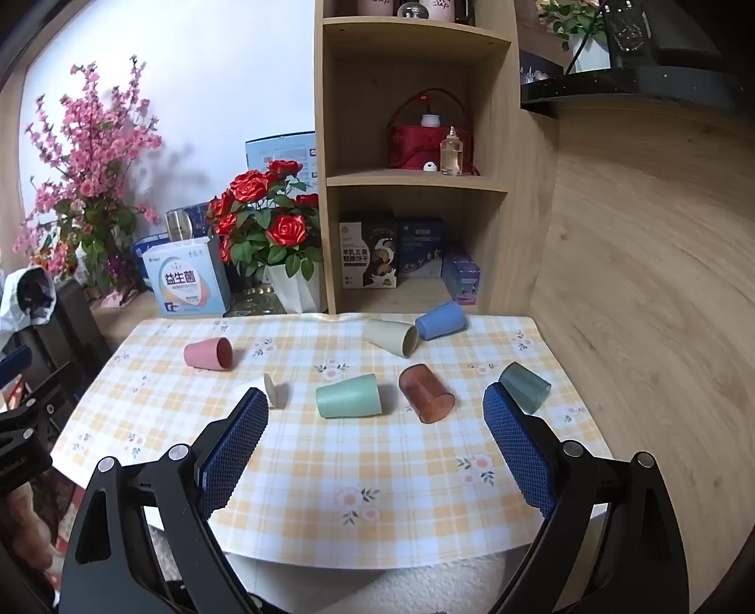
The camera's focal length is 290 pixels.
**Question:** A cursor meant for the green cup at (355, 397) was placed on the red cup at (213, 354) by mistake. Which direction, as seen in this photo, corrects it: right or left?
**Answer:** right

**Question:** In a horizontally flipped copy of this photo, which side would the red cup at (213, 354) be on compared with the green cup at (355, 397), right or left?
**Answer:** right

